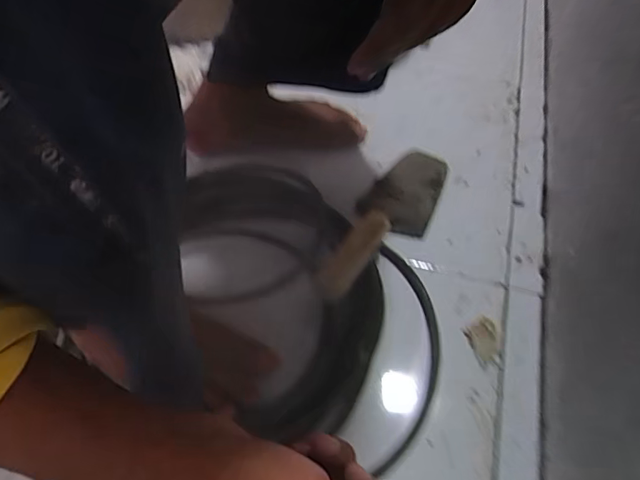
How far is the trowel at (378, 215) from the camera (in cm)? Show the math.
Endpoints: (444, 160), (322, 295)
Physical span ≈ 21.4 cm
Span in the image = √((444 - 322)² + (295 - 160)²) = 182 px
Focal length ≈ 480 px
Distance from the camera = focal length × physical span / span in the image = 480 × 21.4 / 182 = 56.4 cm
